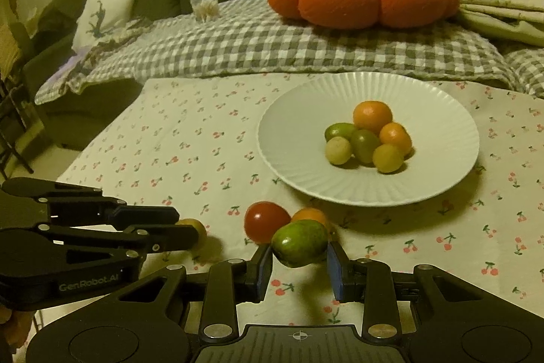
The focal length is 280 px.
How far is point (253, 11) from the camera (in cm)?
57.5
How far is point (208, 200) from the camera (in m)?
0.26
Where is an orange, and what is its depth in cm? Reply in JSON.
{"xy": [393, 134], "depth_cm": 24.4}
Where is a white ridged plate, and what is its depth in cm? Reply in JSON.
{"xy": [291, 129], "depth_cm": 27.9}
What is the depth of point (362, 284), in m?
0.09
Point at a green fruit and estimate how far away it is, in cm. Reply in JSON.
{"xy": [299, 243], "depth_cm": 13.3}
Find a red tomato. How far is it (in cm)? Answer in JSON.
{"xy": [263, 217], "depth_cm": 20.4}
